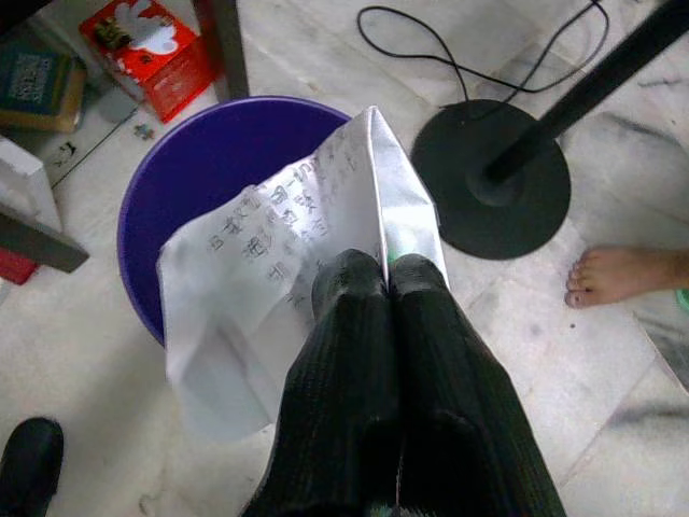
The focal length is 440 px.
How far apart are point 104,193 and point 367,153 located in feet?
2.284

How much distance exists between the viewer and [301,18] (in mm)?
803

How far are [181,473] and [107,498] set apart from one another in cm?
10.2

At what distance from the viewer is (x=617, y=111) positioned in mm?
870

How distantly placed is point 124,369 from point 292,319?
0.610 metres

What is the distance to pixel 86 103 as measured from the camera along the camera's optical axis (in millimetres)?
705

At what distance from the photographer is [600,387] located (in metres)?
0.753

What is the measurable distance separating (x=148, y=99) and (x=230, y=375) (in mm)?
647

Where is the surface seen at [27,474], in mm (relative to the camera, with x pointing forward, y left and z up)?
(583, 425, -295)

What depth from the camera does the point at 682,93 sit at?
89.9 cm

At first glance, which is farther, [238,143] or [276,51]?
[276,51]

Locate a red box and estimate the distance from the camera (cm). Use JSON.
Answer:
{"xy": [152, 53], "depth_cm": 63.0}

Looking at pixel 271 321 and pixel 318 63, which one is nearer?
pixel 271 321

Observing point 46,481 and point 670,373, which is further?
point 670,373

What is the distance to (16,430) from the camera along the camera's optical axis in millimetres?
600

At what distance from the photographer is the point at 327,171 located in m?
0.140

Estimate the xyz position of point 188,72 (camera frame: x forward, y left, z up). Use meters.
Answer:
(0.685, 0.246, 0.287)

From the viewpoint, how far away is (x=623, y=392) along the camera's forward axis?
75.7cm
